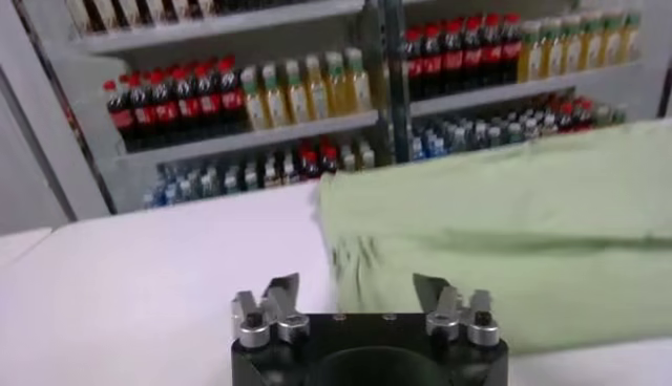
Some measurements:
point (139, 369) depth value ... 25 centimetres
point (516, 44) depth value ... 118 centimetres
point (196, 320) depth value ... 29 centimetres
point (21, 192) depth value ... 176 centimetres
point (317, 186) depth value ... 50 centimetres
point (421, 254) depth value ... 32 centimetres
